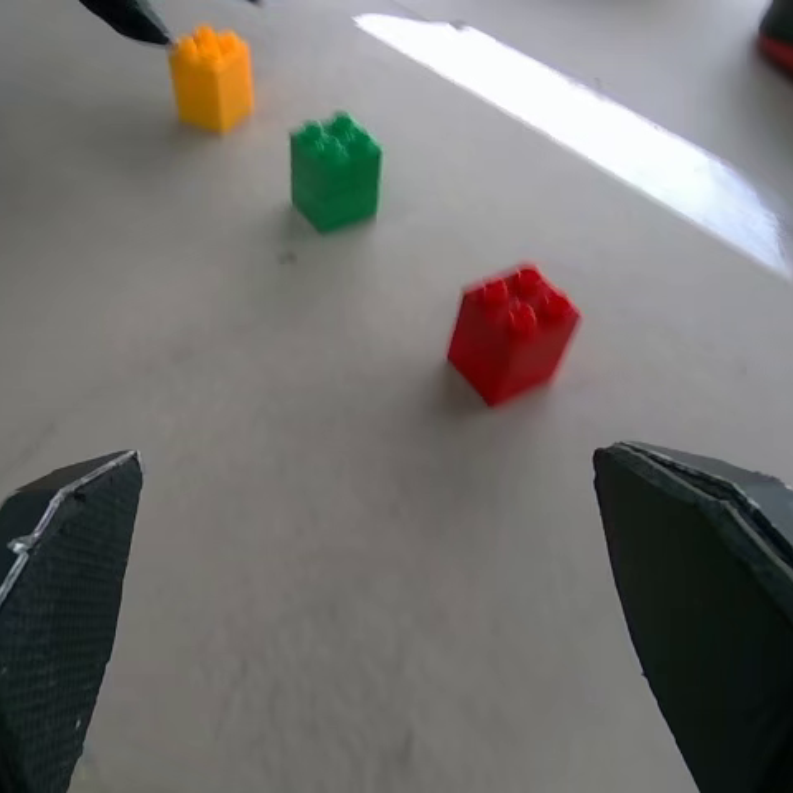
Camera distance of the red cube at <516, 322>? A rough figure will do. ~0.21 metres
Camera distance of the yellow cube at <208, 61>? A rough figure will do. ~0.32 metres
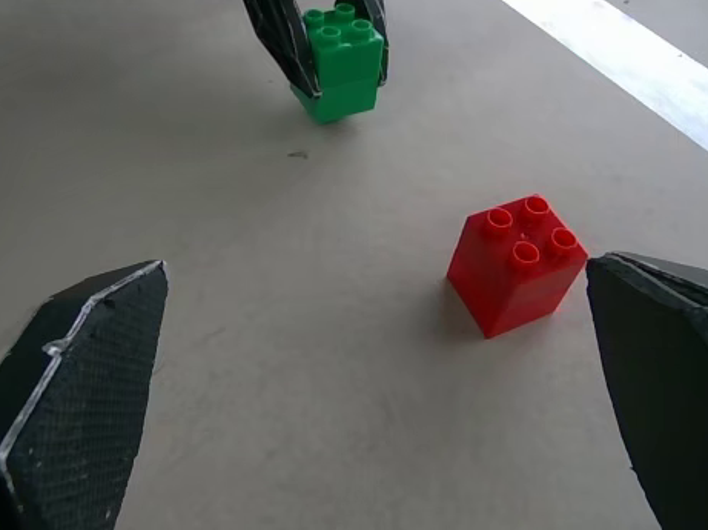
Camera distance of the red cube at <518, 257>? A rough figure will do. ~0.20 metres
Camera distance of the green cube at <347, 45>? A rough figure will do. ~0.25 metres
